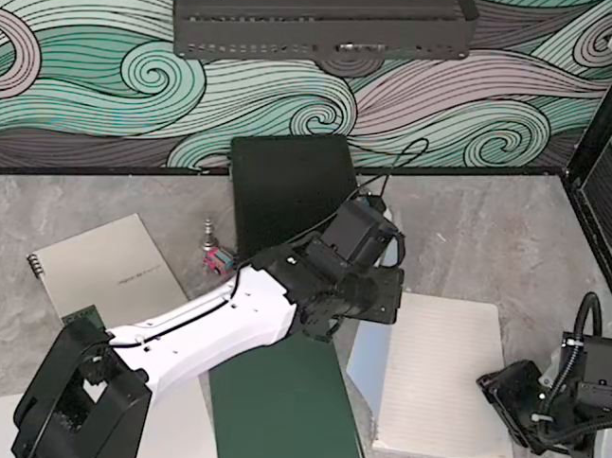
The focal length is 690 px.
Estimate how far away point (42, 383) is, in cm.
55.3
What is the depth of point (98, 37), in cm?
108.7
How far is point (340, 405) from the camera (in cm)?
94.7
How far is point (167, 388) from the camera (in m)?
0.555
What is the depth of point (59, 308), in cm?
105.4
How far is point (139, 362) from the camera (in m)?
0.536
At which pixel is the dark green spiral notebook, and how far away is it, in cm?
(285, 421), 93.1 cm
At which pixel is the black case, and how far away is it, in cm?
(280, 182), 116.6 cm
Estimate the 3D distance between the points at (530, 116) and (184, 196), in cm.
62.1
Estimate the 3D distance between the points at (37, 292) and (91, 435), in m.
0.591
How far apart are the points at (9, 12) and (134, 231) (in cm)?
39.0
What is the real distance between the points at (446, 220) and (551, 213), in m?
0.186
